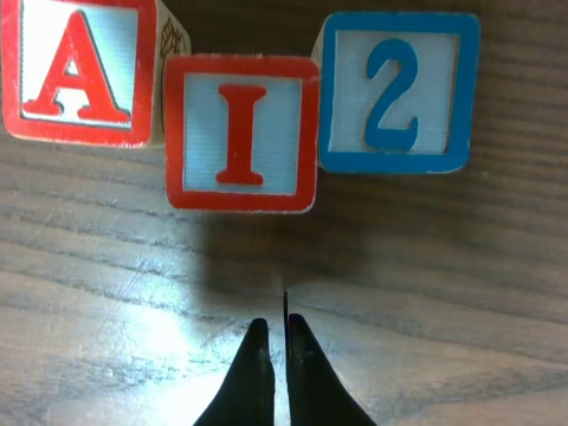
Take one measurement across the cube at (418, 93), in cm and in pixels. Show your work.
True size ≈ 2.9 cm
Endpoints: (321, 92), (473, 94)
Size in the image = √((473 − 321)² + (94 − 92)²) = 152 px
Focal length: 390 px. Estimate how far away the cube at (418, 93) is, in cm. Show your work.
Depth = focal length × true size ÷ size in the image = 390 × 2.9 ÷ 152 = 7.4 cm
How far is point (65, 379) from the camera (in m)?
0.119
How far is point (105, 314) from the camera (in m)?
0.115
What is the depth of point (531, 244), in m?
0.110
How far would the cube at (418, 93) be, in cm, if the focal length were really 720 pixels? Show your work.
Depth = focal length × true size ÷ size in the image = 720 × 2.9 ÷ 152 = 13.7 cm
